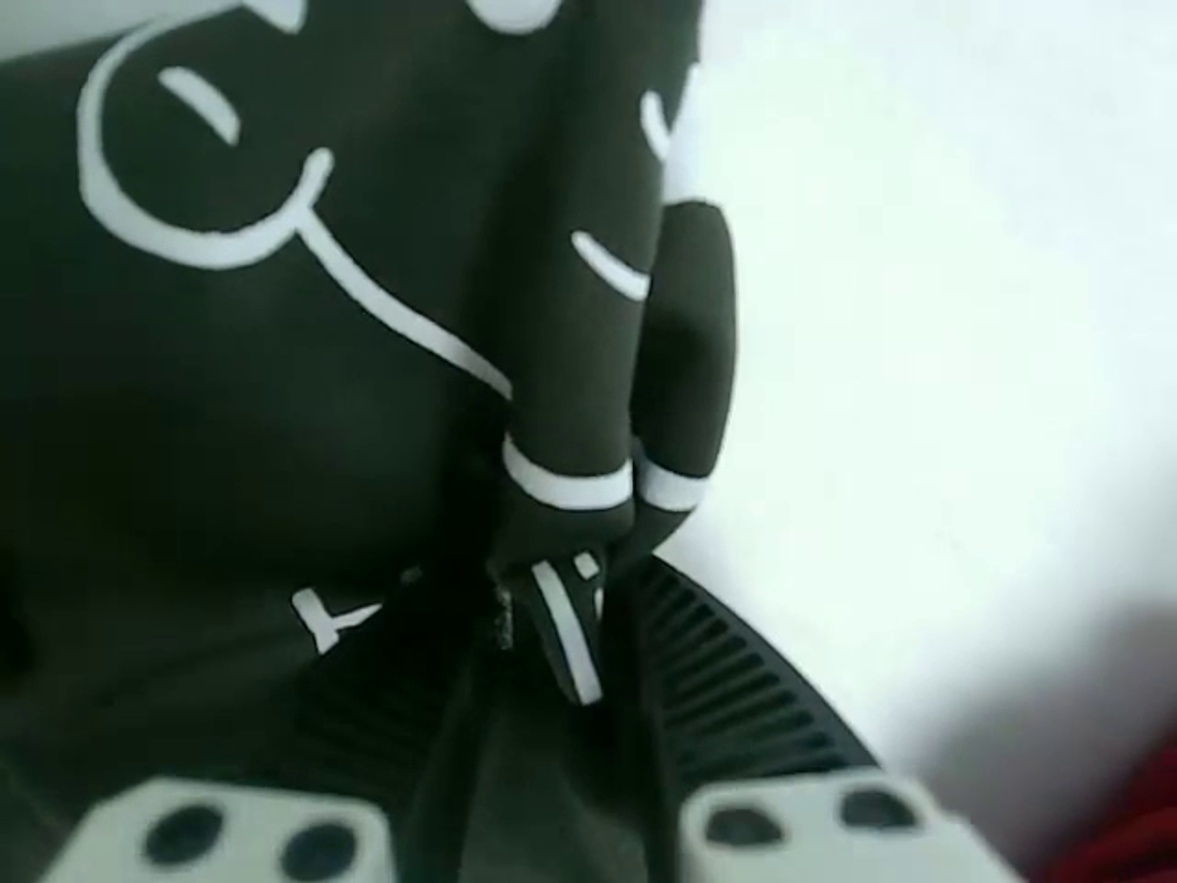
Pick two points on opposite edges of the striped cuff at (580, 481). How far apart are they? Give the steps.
Physical size ≈ 1.7 cm
Endpoints: (503, 465), (631, 493)
Size in pixels = √((631 − 503)² + (493 − 465)²) = 131 px
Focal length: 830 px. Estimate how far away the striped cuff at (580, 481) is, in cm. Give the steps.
Depth = focal length × physical size ÷ size in pixels = 830 × 1.7 ÷ 131 = 10.8 cm
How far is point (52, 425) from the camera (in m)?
0.111
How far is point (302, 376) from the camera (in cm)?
11.0
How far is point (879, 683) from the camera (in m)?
0.132
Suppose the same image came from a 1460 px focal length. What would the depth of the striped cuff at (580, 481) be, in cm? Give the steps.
Depth = focal length × physical size ÷ size in pixels = 1460 × 1.7 ÷ 131 = 18.9 cm
